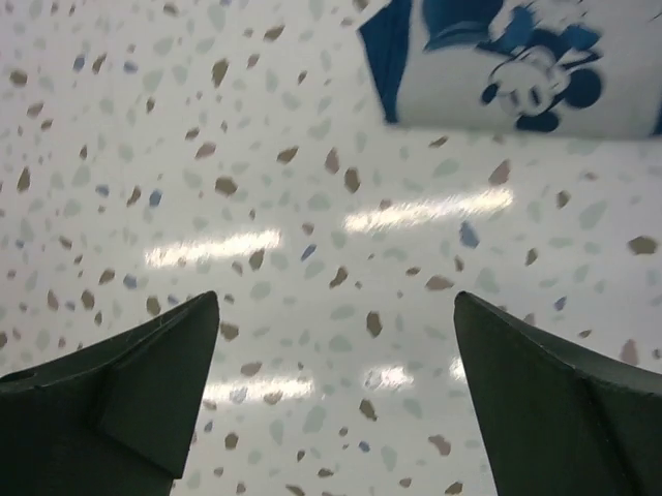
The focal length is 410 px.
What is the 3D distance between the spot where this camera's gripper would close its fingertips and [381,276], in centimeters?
19.3

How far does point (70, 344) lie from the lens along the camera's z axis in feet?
1.290

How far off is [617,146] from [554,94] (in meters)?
0.064

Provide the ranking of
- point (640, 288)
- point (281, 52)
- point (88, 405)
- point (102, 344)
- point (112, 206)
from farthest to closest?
point (112, 206) → point (281, 52) → point (640, 288) → point (102, 344) → point (88, 405)

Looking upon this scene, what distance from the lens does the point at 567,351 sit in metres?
0.091

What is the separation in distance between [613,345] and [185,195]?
377mm

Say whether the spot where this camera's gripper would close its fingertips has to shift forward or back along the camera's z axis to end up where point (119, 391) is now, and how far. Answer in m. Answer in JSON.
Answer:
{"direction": "back", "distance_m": 0.066}

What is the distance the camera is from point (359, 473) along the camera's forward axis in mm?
340

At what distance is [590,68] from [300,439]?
1.207 ft

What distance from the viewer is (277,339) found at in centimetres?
35.4

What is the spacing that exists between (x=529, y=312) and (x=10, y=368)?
49.3 centimetres

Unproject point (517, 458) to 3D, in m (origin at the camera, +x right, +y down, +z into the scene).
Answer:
(0.043, 0.050, 0.098)

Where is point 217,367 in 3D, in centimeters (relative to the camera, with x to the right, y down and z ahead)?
(-10.9, 10.1, 36.4)

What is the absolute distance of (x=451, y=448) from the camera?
1.069ft

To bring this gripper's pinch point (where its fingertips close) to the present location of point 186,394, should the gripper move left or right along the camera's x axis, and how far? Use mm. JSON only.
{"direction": "left", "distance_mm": 43}

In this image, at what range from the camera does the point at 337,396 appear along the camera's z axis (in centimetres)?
34.4

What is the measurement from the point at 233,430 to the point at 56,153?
0.320m

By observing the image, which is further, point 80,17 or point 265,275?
point 80,17

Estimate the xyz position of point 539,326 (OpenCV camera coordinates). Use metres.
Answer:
(0.156, 0.056, 0.315)

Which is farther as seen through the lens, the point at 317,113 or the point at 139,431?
the point at 317,113

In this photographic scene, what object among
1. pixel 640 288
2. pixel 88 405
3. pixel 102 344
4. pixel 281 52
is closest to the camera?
pixel 88 405

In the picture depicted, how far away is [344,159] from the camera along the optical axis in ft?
1.134

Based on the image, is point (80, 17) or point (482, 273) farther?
point (80, 17)

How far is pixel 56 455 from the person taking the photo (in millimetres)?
65

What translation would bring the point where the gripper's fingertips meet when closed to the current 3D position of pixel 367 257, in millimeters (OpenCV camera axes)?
(25, -15, 192)

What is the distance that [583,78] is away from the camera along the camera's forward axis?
0.291m

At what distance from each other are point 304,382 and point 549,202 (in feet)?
0.815
